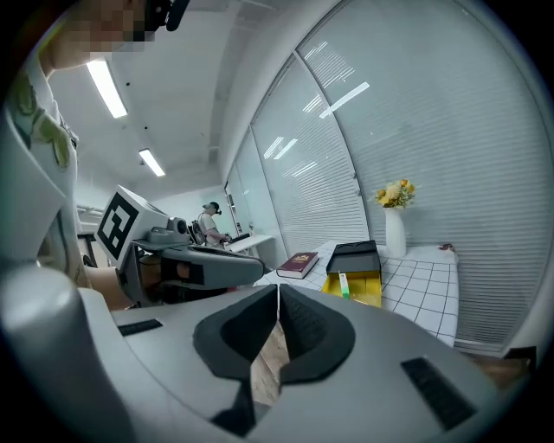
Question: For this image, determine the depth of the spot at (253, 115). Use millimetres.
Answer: 1404

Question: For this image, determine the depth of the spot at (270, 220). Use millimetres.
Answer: 1842

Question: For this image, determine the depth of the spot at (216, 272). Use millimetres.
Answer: 111

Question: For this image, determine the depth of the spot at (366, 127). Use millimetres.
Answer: 548

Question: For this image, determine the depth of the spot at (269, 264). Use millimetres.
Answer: 2418

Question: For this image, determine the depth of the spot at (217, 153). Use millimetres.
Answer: 3477

